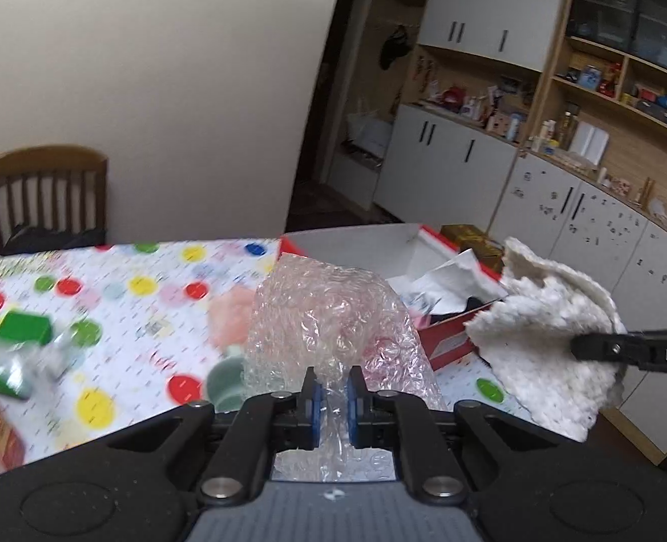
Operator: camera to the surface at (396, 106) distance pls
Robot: Somewhere near 2582 millimeters.
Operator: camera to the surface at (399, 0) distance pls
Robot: Somewhere near 2536 millimeters.
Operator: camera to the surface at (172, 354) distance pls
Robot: Somewhere near 404 millimeters.
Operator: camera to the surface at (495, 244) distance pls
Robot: Somewhere near 1993 millimeters.
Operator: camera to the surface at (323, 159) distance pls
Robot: Somewhere near 3282 millimeters.
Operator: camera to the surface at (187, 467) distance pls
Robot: Somewhere near 70 millimeters.
